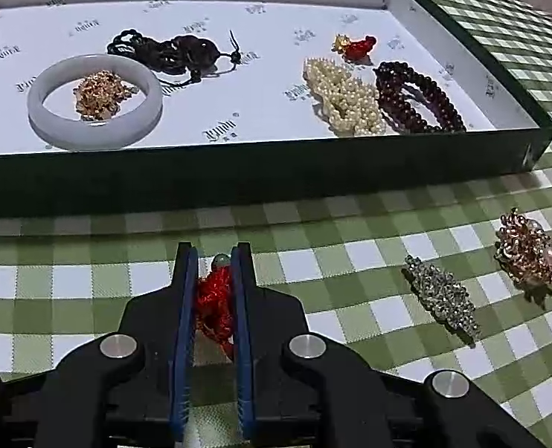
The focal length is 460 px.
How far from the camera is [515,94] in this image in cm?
25.3

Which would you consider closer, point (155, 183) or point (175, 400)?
point (175, 400)

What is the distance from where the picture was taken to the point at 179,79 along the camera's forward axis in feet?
0.796

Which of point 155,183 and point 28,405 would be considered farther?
point 155,183

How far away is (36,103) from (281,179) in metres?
0.123

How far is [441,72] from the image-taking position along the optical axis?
30.8 cm

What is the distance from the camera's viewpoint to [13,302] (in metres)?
0.143

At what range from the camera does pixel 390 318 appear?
0.568 ft

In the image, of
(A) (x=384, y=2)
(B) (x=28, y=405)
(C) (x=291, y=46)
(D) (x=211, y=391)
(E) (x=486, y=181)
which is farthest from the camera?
(A) (x=384, y=2)

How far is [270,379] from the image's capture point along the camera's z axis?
0.253 ft

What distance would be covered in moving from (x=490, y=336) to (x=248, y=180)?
4.79 inches

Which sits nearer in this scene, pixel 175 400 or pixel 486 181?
pixel 175 400

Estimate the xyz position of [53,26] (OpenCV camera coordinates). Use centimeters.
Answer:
(-14.6, -12.8, 25.6)

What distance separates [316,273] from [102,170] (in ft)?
0.296

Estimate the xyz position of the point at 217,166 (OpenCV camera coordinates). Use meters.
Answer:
(-0.022, -0.021, 0.170)

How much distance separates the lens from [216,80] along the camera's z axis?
0.812ft

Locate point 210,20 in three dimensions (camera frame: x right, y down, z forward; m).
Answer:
(-0.043, -0.140, 0.293)

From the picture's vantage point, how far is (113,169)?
15.5cm

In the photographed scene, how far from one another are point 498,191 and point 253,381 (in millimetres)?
209

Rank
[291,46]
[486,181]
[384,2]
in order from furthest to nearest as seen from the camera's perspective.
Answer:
[384,2] > [291,46] > [486,181]

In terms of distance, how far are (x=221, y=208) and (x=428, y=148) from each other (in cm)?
9.7

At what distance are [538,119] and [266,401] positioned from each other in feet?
0.809

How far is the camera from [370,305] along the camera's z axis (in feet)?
0.575
